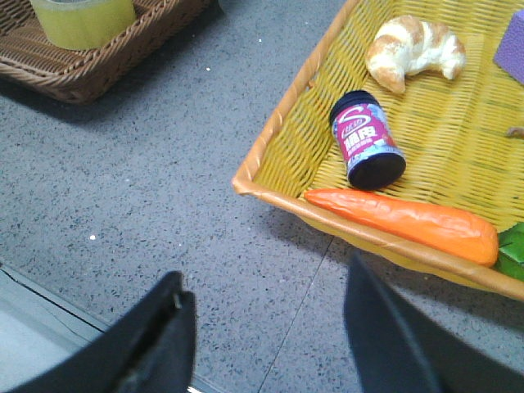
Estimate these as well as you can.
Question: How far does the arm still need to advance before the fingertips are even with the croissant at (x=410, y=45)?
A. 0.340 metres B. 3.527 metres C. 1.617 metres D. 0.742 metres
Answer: A

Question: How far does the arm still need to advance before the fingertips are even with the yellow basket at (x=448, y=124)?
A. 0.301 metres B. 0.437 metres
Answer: A

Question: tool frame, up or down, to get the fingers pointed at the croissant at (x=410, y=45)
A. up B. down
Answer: A

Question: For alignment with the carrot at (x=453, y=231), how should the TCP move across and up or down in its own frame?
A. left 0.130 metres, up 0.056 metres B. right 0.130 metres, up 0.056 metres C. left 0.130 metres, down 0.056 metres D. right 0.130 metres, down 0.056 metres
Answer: D

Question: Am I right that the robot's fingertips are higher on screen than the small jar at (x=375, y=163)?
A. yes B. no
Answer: B

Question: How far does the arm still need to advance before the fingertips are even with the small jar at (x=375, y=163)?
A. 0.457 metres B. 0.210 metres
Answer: B

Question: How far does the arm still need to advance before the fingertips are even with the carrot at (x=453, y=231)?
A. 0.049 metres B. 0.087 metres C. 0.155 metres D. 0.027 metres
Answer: C

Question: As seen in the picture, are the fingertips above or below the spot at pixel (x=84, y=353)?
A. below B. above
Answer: B

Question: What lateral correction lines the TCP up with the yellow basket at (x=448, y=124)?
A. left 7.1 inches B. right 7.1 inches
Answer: B

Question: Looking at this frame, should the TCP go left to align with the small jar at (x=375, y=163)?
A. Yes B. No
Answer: B

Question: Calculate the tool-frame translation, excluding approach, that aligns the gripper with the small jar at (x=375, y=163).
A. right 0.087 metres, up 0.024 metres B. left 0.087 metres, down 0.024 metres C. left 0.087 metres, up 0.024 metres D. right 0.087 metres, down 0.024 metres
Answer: D

